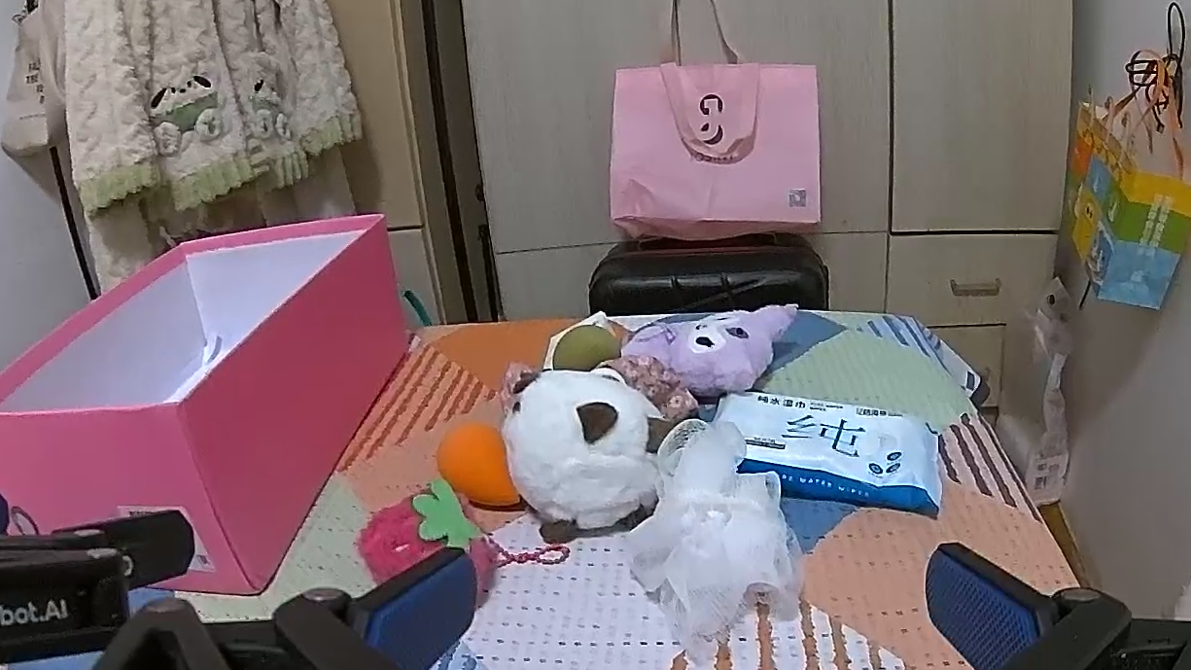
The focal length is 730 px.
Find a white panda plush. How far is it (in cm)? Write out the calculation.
Position in the image: (580, 437)
Opposite edges: (508, 466), (664, 431)
Apparent span = √((664 - 508)² + (466 - 431)²) = 160 px
True span ≈ 7.3 cm
Depth = focal length · true span / apparent span = 730 · 7.3 / 160 = 33.3 cm
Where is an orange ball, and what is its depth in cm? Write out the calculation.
Position in the image: (472, 458)
Opposite edges: (460, 423), (486, 506)
Apparent span = √((486 - 460)² + (506 - 423)²) = 87 px
True span ≈ 4.5 cm
Depth = focal length · true span / apparent span = 730 · 4.5 / 87 = 37.8 cm
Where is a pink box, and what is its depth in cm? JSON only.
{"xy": [213, 388], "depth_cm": 27.2}
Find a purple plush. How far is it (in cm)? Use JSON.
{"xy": [720, 353], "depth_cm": 42.8}
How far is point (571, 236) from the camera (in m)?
1.220
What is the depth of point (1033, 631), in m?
0.089
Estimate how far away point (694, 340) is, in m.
0.442
